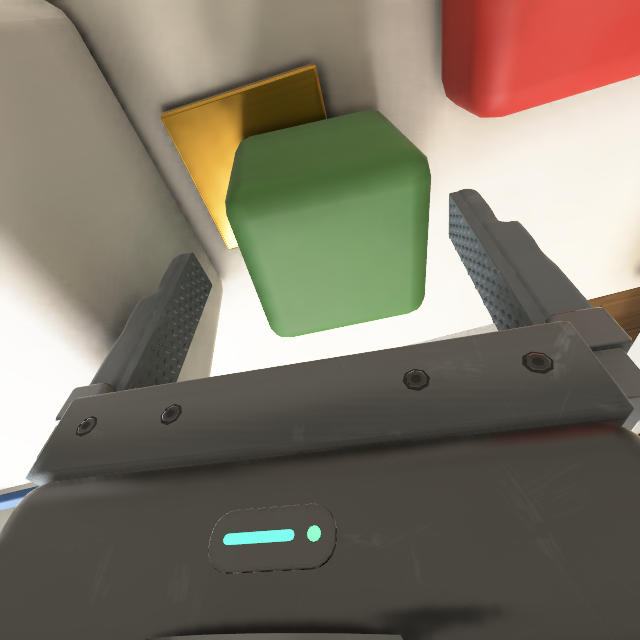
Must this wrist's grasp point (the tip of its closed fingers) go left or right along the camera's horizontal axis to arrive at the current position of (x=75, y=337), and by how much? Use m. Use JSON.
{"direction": "left", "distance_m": 0.085}

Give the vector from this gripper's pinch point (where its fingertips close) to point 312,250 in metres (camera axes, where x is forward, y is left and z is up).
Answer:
(0.001, 0.003, -0.003)

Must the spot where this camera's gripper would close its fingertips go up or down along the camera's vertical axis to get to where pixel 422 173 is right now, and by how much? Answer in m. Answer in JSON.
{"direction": "up", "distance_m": 0.025}

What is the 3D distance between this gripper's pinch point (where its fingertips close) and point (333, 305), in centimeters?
3.7

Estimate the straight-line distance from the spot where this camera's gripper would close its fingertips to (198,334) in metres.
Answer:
0.10

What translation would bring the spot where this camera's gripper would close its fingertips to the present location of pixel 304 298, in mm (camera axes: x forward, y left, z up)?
(20, 7, -23)

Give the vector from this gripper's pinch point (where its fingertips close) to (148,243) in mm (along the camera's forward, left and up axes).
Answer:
(21, 86, 5)

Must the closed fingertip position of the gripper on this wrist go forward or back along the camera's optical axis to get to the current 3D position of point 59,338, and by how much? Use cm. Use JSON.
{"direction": "back", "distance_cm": 3.4}

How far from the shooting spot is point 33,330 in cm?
11.2

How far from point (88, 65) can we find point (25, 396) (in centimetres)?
15.3

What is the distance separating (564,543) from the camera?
0.04 metres

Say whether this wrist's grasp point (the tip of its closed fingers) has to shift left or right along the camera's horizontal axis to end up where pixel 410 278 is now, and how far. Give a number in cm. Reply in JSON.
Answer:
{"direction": "right", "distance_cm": 4.6}

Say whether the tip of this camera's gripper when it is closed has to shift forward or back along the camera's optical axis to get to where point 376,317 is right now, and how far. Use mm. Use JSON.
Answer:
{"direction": "forward", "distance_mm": 36}

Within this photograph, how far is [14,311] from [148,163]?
12.4 centimetres

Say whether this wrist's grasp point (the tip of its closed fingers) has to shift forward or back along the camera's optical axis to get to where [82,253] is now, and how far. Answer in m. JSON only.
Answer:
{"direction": "back", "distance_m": 0.026}

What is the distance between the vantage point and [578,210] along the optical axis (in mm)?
268

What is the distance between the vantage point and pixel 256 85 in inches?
7.21

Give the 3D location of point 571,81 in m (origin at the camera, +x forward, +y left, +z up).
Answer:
(0.153, -0.113, 0.107)

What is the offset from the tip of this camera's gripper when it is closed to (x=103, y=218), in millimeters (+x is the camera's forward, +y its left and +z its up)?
(-9, 90, 9)

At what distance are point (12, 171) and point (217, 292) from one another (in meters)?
0.15
